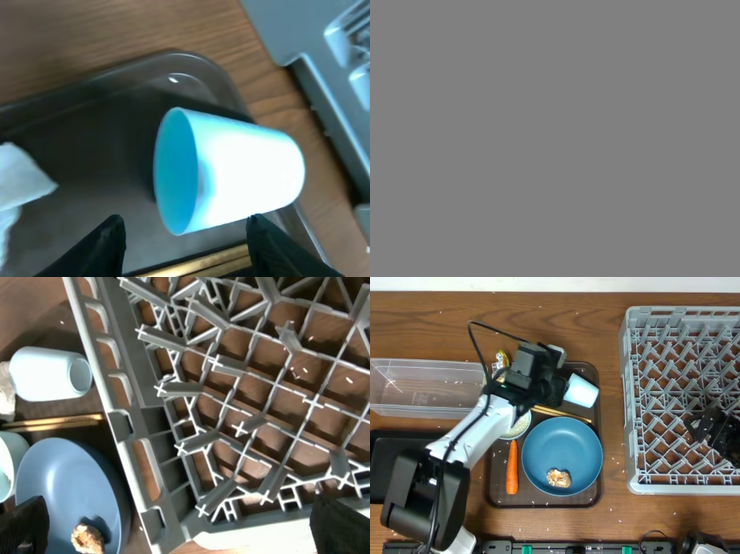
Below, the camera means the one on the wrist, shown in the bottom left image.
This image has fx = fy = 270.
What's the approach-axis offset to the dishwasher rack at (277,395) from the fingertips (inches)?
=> 7.4
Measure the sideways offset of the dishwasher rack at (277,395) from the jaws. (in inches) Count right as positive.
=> 3.7
